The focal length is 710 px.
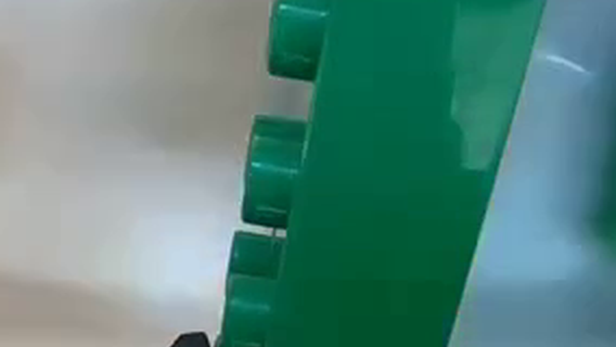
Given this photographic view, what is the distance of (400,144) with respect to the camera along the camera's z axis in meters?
0.072

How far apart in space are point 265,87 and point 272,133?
0.503ft

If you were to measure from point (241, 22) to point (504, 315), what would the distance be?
125 millimetres

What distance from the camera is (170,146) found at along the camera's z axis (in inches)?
9.04

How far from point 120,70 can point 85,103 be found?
0.62 inches

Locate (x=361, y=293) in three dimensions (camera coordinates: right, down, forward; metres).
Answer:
(0.006, 0.013, 0.075)

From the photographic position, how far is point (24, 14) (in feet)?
0.732

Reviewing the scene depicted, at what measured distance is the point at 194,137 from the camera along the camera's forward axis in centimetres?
22.9

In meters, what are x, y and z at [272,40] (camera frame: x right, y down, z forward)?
(-0.004, -0.013, 0.074)

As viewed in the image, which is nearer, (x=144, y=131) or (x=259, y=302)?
(x=259, y=302)

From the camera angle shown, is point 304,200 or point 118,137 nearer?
point 304,200

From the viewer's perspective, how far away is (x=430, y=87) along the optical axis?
7.1 centimetres

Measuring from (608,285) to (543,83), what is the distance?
0.067 metres

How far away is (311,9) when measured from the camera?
7.1 cm

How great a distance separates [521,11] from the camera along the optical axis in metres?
0.070

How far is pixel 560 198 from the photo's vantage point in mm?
227

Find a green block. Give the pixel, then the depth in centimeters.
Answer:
(376, 233), 7.4 centimeters
